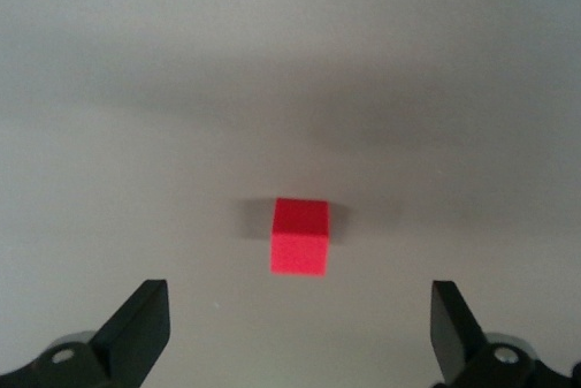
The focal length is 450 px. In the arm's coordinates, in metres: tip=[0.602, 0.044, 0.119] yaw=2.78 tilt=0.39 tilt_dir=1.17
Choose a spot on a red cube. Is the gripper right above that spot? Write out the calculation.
Red cube: at (300, 219)
Where the gripper would land: (313, 157)
Error right in the picture ≈ -0.009 m
Error up in the picture ≈ -0.036 m
Picture right, in the arm's axes = (cos(yaw), sin(yaw)) = (cos(2.78), sin(2.78)) = (-0.935, 0.354)
Picture up, in the arm's axes = (-sin(yaw), cos(yaw)) = (-0.354, -0.935)
Move = error right × picture right + error up × picture up = -0.009 × (-0.935, 0.354) + (-0.036) × (-0.354, -0.935) = (0.021, 0.030) m
New position = tip + move = (0.602, 0.044) + (0.021, 0.030) = (0.623, 0.074) m
Distance to move = √(0.021² + 0.030²) = 0.037 m
Lined up (within 0.02 m)? 0.037 ≥ 0.02, so no
